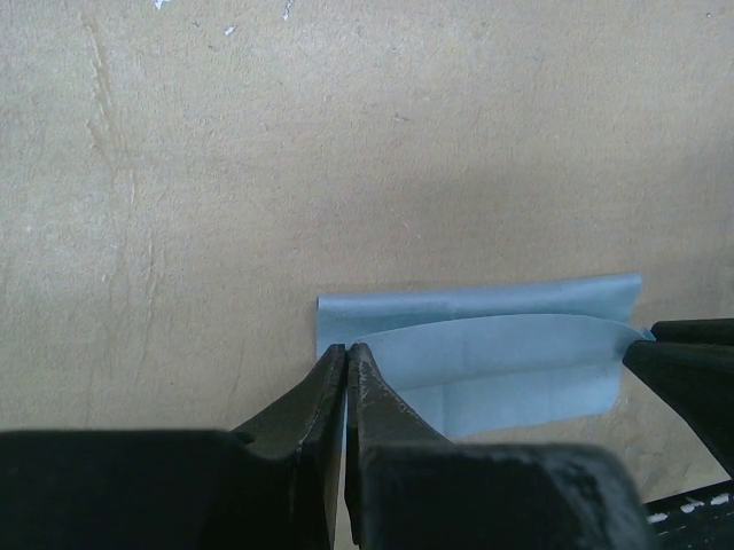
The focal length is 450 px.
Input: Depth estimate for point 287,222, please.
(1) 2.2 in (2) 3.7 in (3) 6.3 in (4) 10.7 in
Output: (3)
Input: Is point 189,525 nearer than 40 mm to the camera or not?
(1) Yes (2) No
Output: (1)
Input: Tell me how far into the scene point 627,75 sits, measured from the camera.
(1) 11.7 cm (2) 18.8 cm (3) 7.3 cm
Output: (2)
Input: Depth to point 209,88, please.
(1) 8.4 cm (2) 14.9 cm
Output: (2)
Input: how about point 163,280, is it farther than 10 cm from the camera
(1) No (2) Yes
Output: (2)
